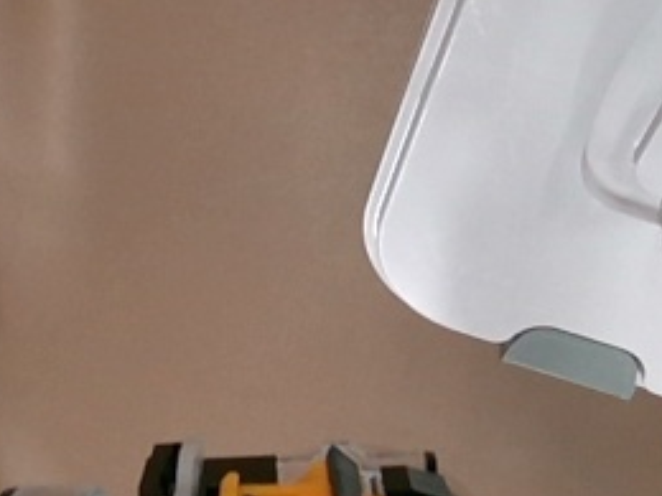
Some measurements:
Looking through the camera, the spot at pixel column 383, row 316 is about 71 centimeters away.
Looking through the camera, the spot at pixel column 640, row 52 is about 37 centimeters away.
The segment joining the spot at pixel column 640, row 52 and the spot at pixel column 408, row 16 has a length of 20 centimeters.
Checking the spot at pixel column 337, row 169 against the spot at pixel column 95, row 377, the one with less depth is the spot at pixel column 337, row 169.
The camera depth at the spot at pixel column 408, row 16 is 55 centimeters.
